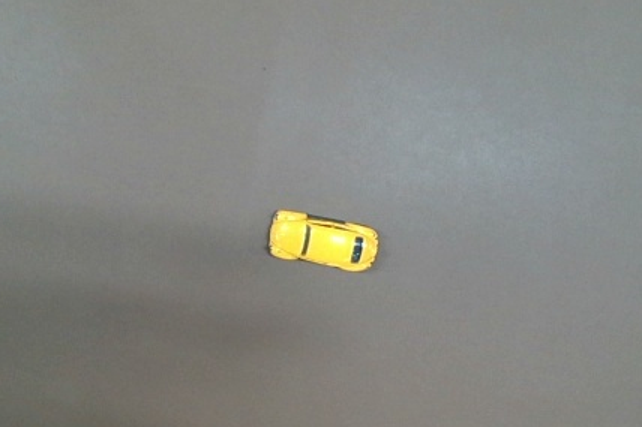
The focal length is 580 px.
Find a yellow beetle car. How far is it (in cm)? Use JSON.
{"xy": [300, 237], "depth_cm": 54.4}
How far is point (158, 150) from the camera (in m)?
0.577
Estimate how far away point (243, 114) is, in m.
0.569
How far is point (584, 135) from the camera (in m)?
0.557
